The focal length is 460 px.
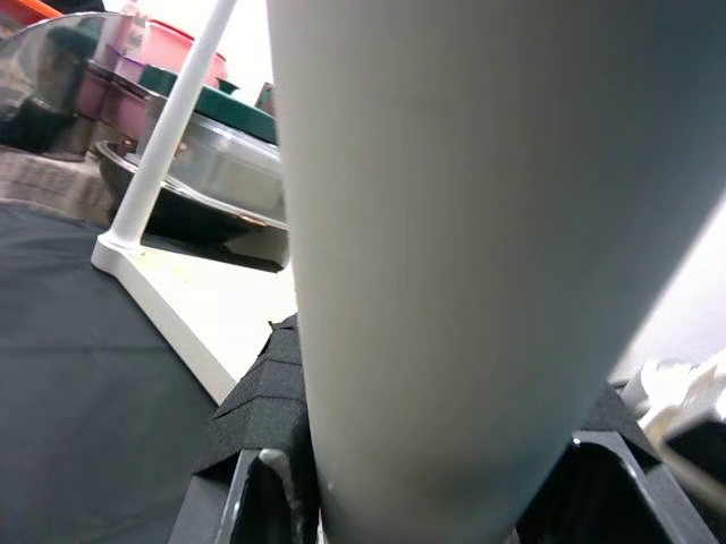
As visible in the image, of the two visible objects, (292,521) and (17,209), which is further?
(17,209)

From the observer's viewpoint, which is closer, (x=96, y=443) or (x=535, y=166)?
(x=535, y=166)

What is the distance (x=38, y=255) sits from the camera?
51.4 centimetres

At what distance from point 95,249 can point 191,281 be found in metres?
0.12

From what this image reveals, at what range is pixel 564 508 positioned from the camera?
6.5 centimetres

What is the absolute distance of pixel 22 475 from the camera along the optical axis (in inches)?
10.13

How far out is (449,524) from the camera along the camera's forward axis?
6.3cm

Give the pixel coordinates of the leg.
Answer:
[455,249]

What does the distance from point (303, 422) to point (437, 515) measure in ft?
0.07

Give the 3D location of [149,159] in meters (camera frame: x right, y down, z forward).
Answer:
(-0.275, -0.136, 0.563)

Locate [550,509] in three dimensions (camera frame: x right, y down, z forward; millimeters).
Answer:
(26, 35, 66)

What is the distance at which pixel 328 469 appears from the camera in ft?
0.21

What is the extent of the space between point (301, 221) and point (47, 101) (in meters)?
1.12

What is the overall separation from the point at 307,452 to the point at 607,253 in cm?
4.6

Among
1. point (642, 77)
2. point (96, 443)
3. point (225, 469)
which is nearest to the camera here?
point (642, 77)

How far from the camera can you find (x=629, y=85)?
0.03m

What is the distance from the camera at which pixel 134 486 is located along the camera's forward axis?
0.944ft

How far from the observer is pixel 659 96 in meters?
0.03
